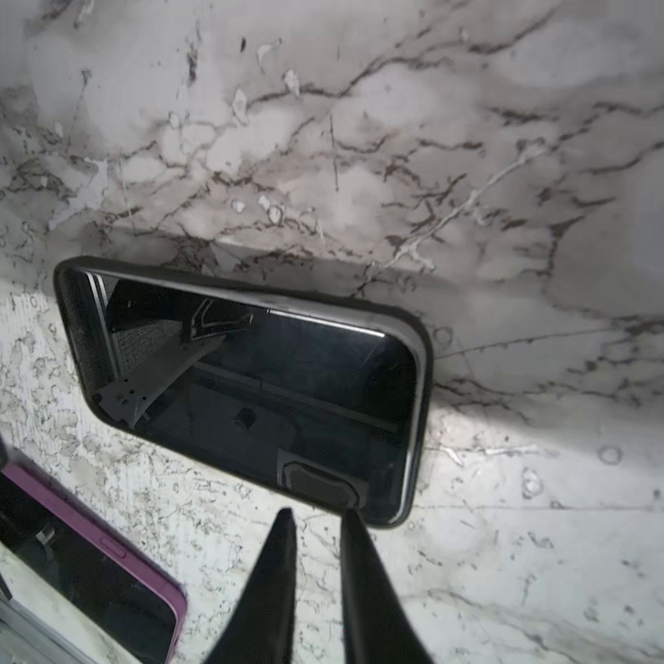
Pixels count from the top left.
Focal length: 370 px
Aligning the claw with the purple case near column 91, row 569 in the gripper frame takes 13.0cm to the left and 12.9cm down.
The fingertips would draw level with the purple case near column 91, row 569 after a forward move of 7.0cm.
